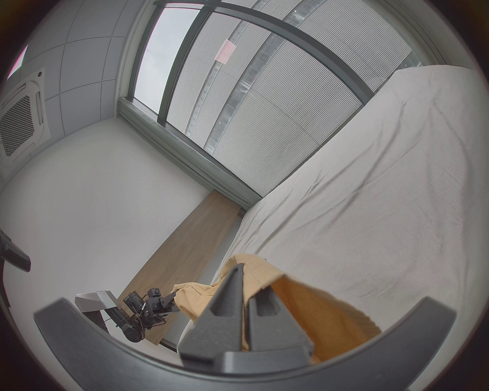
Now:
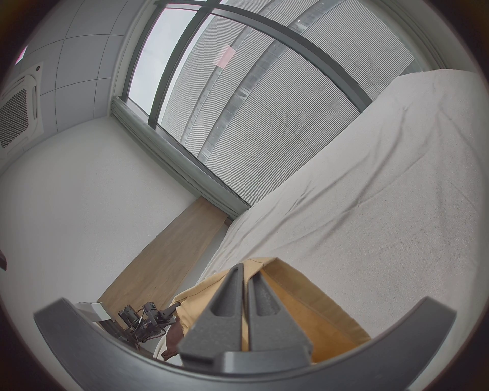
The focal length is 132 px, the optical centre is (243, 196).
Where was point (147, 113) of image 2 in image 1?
[156, 112]
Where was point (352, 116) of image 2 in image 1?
[355, 108]
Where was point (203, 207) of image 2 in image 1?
[217, 200]
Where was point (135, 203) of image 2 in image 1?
[152, 198]
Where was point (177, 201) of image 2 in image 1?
[192, 196]
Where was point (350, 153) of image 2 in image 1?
[356, 144]
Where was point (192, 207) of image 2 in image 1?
[207, 201]
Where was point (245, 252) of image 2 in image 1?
[265, 237]
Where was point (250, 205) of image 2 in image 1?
[262, 196]
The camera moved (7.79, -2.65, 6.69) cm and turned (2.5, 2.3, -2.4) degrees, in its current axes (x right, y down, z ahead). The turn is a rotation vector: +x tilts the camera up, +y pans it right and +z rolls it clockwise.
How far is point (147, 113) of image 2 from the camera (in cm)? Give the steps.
Match in image 1: (156, 112)
Lens distortion: too large to triangulate
Estimated depth: about 134.6 cm
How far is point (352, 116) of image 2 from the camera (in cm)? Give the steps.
Match in image 1: (355, 108)
Lens distortion: too large to triangulate
Estimated depth: about 70.6 cm
